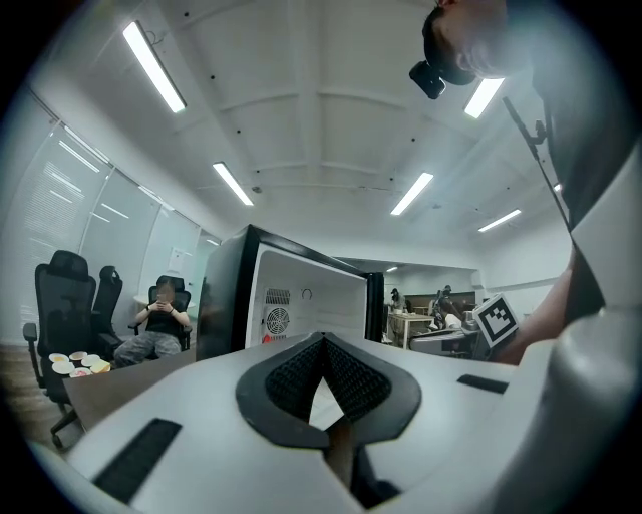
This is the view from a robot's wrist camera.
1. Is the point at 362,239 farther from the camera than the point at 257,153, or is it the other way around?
The point at 362,239
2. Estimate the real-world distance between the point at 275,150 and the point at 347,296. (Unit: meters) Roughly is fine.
About 3.3 m
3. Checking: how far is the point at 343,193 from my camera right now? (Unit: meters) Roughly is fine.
About 3.6 m
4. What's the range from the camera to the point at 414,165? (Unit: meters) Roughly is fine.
About 2.5 m
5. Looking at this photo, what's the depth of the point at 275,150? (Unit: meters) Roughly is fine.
About 2.6 m
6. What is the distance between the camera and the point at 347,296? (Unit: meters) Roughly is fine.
About 0.5 m
